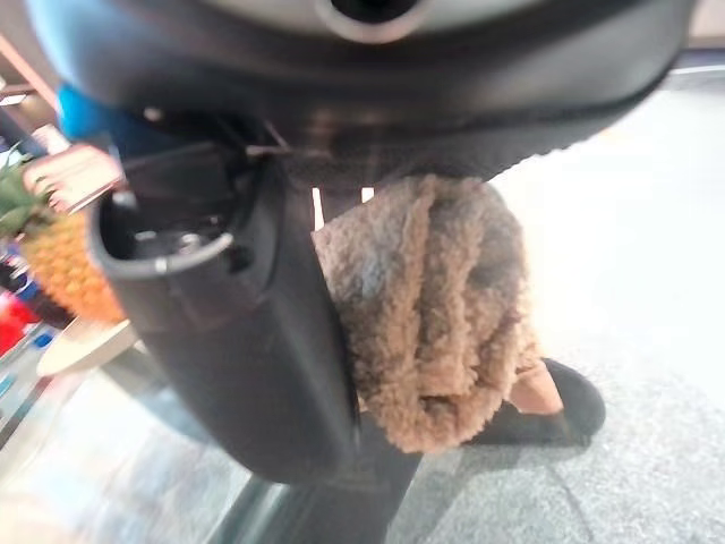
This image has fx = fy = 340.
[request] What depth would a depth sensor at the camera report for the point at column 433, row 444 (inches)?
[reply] 3.3
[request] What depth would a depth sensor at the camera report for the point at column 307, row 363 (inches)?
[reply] 2.7
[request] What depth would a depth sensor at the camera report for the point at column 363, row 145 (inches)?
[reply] 2.4
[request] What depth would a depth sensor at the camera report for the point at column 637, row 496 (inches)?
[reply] 13.5
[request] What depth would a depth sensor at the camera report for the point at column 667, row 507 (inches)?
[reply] 12.8
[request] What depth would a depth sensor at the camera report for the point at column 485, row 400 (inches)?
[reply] 3.2
